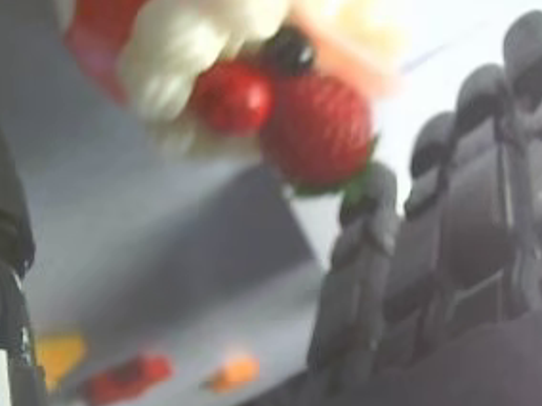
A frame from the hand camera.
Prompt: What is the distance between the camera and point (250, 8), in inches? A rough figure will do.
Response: It's about 4 in away.

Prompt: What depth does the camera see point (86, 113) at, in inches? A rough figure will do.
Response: Depth: 7 in.

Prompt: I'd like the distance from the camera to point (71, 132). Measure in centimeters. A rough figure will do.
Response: I'd say 19 cm.

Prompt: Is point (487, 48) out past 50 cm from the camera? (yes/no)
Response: No.

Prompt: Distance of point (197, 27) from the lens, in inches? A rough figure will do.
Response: Its depth is about 4 in.

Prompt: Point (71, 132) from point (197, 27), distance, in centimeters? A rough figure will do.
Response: Somewhere around 10 cm.

